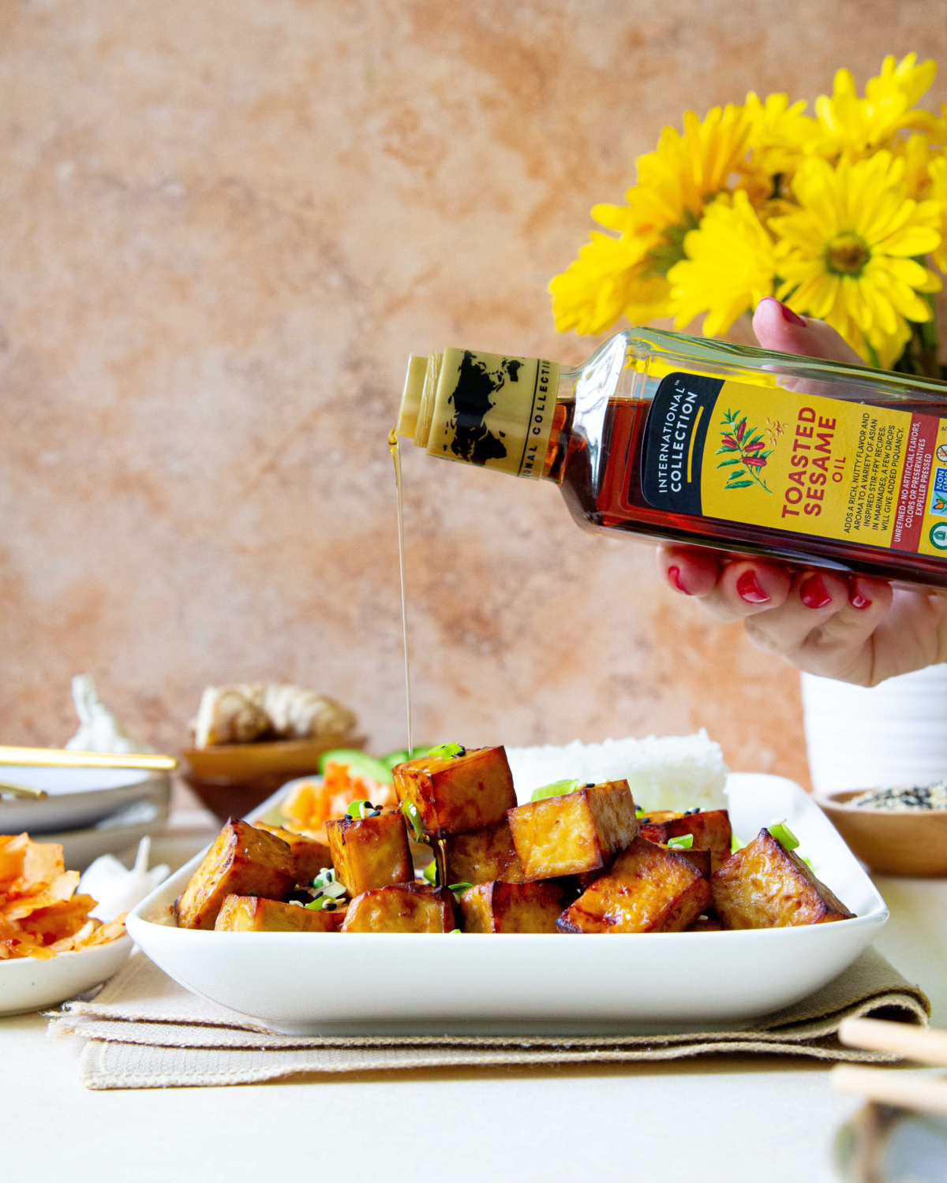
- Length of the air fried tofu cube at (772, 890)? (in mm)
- 44 millimetres
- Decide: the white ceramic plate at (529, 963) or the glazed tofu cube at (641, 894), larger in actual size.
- the white ceramic plate
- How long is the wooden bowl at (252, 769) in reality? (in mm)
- 93 millimetres
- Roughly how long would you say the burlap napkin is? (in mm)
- 260 millimetres
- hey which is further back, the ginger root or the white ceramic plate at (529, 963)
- the ginger root
